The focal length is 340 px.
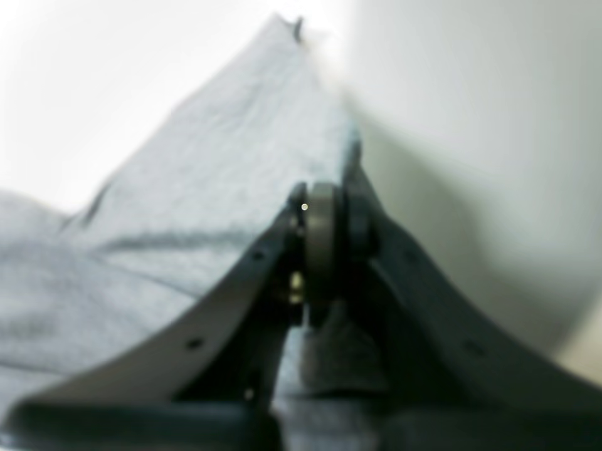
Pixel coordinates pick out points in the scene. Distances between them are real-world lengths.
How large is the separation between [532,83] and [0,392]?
29.0cm

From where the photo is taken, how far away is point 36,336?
0.173m

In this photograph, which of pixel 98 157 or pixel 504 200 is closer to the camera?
pixel 504 200

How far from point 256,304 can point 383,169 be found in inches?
4.50

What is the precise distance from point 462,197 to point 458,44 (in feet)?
0.277

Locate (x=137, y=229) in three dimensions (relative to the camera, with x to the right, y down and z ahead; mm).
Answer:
(-76, 2, 169)

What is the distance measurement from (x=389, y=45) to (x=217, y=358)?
0.184 meters

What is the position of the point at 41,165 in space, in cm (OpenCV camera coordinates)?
(-16.1, -3.7, 22.9)

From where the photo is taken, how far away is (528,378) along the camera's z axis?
48 mm

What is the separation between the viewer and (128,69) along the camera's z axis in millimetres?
233

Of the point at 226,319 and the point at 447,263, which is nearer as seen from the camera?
the point at 226,319

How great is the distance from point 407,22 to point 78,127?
209mm

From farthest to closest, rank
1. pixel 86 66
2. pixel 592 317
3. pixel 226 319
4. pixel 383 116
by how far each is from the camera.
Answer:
pixel 86 66 > pixel 383 116 > pixel 592 317 > pixel 226 319

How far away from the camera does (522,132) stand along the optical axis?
0.151 m

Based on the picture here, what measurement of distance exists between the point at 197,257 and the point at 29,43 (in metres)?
0.240

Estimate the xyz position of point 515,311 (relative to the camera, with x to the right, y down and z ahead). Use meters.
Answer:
(0.088, 0.035, 0.132)

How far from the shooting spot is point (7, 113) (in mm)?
254

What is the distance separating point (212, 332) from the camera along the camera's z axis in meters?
0.063

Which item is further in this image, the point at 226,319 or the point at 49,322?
the point at 49,322

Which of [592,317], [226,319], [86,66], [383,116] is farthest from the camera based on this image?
[86,66]

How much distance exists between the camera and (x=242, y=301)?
72mm

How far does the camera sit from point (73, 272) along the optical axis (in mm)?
177

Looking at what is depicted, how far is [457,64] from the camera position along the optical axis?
0.554 ft
